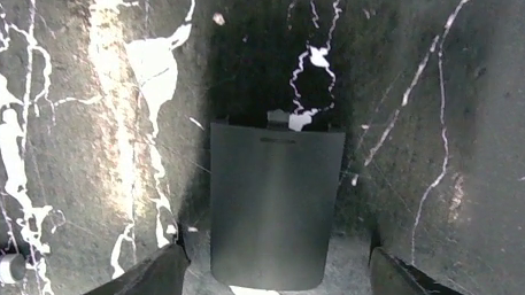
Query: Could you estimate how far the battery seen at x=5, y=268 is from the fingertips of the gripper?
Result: 0.088 meters
